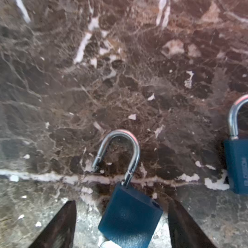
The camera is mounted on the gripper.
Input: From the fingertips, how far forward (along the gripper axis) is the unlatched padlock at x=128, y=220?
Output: 0.006 metres
